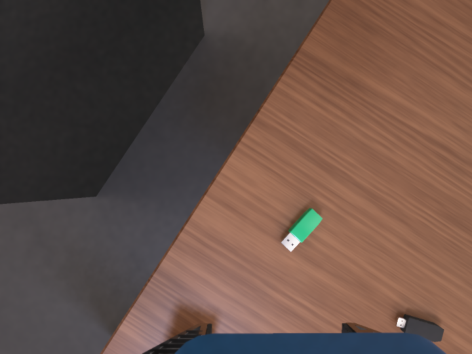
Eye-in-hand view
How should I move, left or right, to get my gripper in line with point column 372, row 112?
right
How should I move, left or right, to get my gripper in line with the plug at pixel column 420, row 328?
right
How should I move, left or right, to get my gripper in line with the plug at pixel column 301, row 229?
right
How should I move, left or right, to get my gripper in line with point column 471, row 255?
right
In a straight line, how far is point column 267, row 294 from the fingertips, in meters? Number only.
0.125
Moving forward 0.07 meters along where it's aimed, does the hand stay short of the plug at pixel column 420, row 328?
Yes
